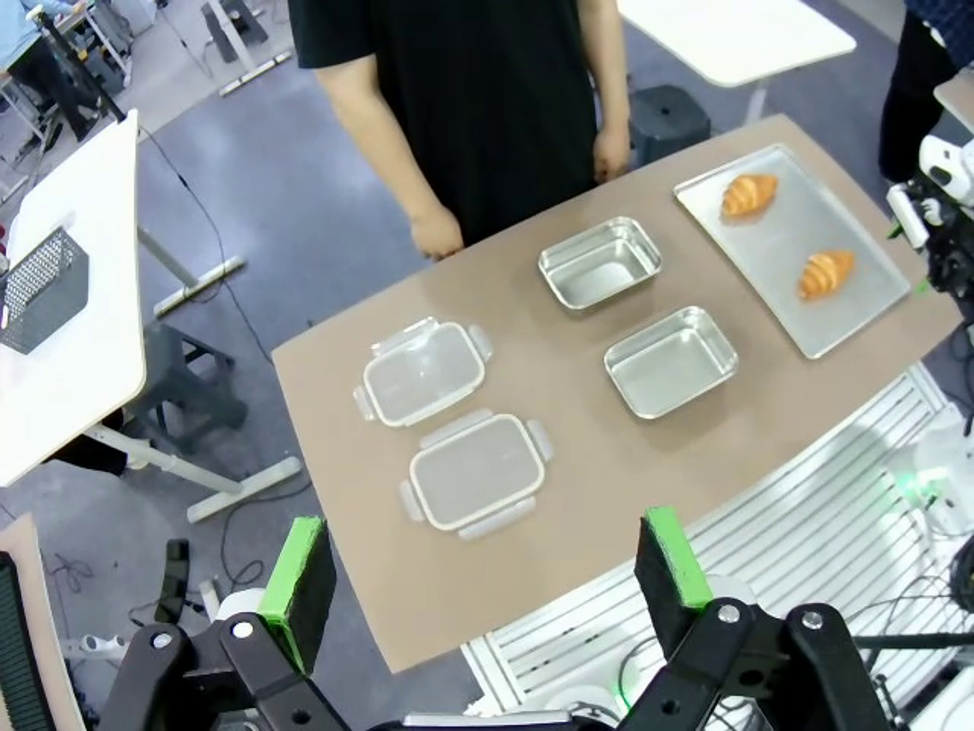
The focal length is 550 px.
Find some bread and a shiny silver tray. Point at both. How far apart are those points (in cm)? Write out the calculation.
Bread: pixel (827, 273), depth ≈ 80.8 cm
Shiny silver tray: pixel (614, 258), depth ≈ 93.0 cm
Offset across the image ≈ 36.0 cm
Depth offset = 93.0 - 80.8 = 12.2 cm
Distance = √(offset across the image² + depth offset²) = √(36.0² + 12.2²) = 38.0 cm
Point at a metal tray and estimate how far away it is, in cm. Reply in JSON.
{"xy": [807, 221], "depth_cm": 90.2}
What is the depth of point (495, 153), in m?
0.898
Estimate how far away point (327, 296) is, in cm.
209.7
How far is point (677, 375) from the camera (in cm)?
82.6
